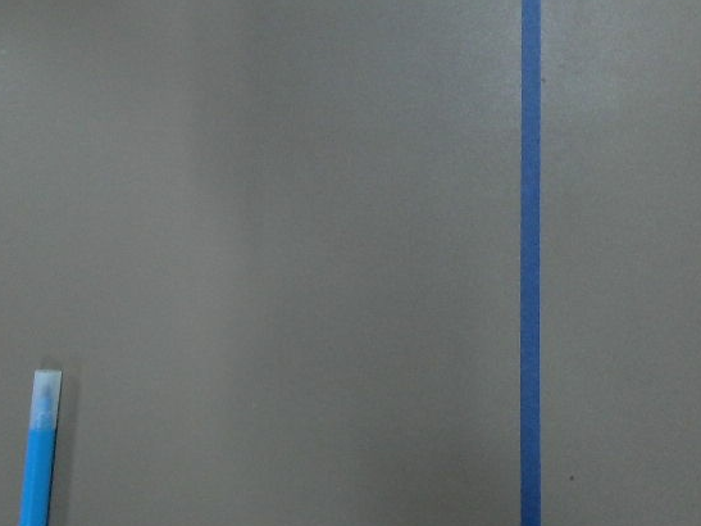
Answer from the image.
Tell me the distance between the camera and the spot at 169,280. [mm] Leave out the unit.
359
How far away does the spot at 19,220 sit from the point where this was shot? [mm] Leave out the unit.
380
Is the separation between the spot at 699,136 and the camera under 500 millimetres?
Yep.
Depth of the spot at 591,475 from the viewer? [mm] Leave out the unit.
310
